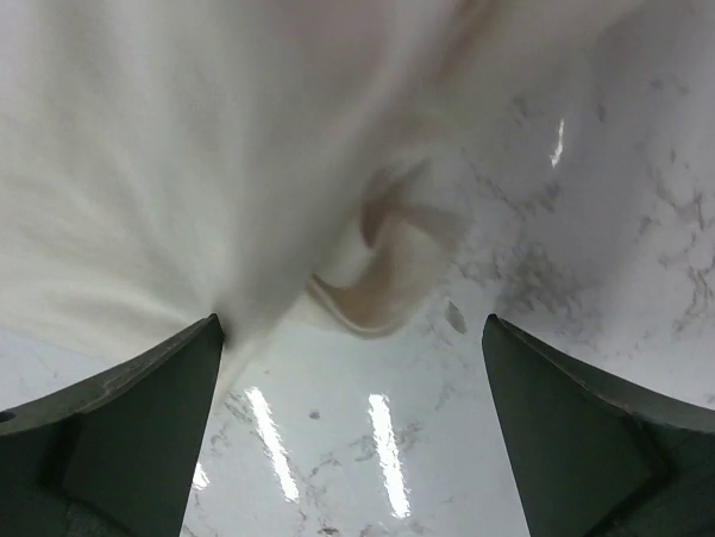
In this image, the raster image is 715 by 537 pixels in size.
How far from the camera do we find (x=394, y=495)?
212 mm

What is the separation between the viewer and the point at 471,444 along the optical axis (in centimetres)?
18.4

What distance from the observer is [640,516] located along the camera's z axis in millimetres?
69

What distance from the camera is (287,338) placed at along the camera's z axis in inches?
7.29

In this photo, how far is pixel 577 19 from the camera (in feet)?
0.365

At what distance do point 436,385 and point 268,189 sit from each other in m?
0.094

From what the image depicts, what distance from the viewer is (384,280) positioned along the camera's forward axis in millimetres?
157

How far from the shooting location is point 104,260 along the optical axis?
186 millimetres

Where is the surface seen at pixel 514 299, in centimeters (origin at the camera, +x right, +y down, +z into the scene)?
(5.1, 1.0, 15.0)

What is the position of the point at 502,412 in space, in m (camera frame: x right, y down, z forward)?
(0.042, 0.042, 0.134)

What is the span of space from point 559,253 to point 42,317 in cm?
22.0

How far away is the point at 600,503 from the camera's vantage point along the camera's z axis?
0.264 ft

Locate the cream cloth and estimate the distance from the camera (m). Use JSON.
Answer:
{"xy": [182, 157], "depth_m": 0.155}

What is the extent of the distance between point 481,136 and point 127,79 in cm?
11.3

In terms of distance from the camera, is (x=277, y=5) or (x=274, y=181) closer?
(x=277, y=5)

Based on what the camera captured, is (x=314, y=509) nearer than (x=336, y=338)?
No

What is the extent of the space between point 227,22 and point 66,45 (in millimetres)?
62

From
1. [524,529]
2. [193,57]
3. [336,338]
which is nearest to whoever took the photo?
[193,57]
